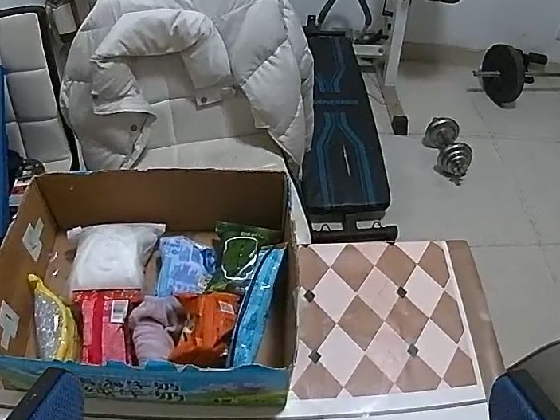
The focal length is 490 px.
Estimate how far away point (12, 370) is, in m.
0.448
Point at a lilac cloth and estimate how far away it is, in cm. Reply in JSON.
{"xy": [153, 322], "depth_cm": 52.0}
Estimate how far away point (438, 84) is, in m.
2.187
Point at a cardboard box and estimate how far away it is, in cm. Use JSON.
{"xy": [184, 199], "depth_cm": 60.7}
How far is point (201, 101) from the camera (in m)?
1.159
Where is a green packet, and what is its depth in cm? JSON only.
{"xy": [241, 242], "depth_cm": 58.1}
